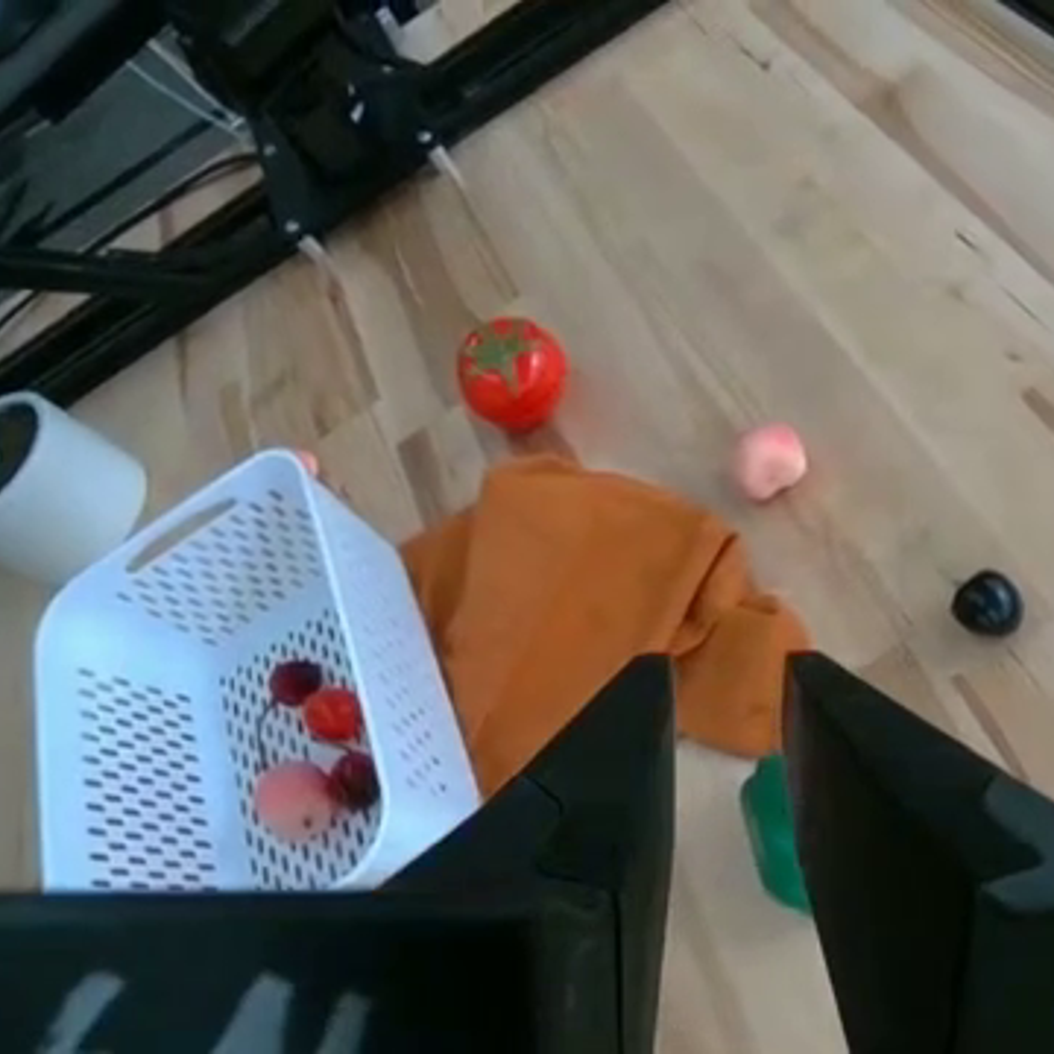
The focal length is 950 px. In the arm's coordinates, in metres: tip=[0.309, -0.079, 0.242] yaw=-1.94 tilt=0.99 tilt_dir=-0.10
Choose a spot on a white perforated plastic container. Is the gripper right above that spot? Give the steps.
White perforated plastic container: pixel (256, 581)
Spot straight below the gripper: (977, 977)
Error right in the picture ~ -0.298 m
Error up in the picture ~ 0.184 m
Picture right, in the arm's axes = (cos(yaw), sin(yaw)) = (cos(-1.94), sin(-1.94)) = (-0.361, -0.933)
Picture up, in the arm's axes = (-sin(yaw), cos(yaw)) = (0.933, -0.361)
Move = error right * picture right + error up * picture up = -0.298 * (-0.361, -0.933) + 0.184 * (0.933, -0.361) = (0.279, 0.212) m
New position = tip + move = (0.309, -0.079) + (0.279, 0.212) = (0.588, 0.133) m
Length of the move = sqrt(0.279**2 + 0.212**2) = 0.350 m
Lined up (within 0.02 m)? 0.350 >= 0.02, so no
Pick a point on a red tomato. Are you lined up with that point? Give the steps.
Red tomato: pixel (507, 364)
Spot straight below the gripper: (977, 977)
Error right in the picture ~ -0.164 m
Error up in the picture ~ 0.272 m
Picture right, in the arm's axes = (cos(yaw), sin(yaw)) = (cos(-1.94), sin(-1.94)) = (-0.361, -0.933)
Picture up, in the arm's axes = (-sin(yaw), cos(yaw)) = (0.933, -0.361)
Move = error right * picture right + error up * picture up = -0.164 * (-0.361, -0.933) + 0.272 * (0.933, -0.361) = (0.313, 0.055) m
New position = tip + move = (0.309, -0.079) + (0.313, 0.055) = (0.622, -0.024) m
Length of the move = sqrt(0.313**2 + 0.055**2) = 0.318 m
Lined up (within 0.02 m)? 0.318 >= 0.02, so no
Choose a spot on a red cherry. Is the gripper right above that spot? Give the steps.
Red cherry: pixel (294, 683)
Spot straight below the gripper: (977, 977)
Error right in the picture ~ -0.275 m
Error up in the picture ~ 0.133 m
Picture right, in the arm's axes = (cos(yaw), sin(yaw)) = (cos(-1.94), sin(-1.94)) = (-0.361, -0.933)
Picture up, in the arm's axes = (-sin(yaw), cos(yaw)) = (0.933, -0.361)
Move = error right * picture right + error up * picture up = -0.275 * (-0.361, -0.933) + 0.133 * (0.933, -0.361) = (0.223, 0.209) m
New position = tip + move = (0.309, -0.079) + (0.223, 0.209) = (0.532, 0.130) m
Length of the move = sqrt(0.223**2 + 0.209**2) = 0.306 m
Lined up (within 0.02 m)? 0.306 >= 0.02, so no
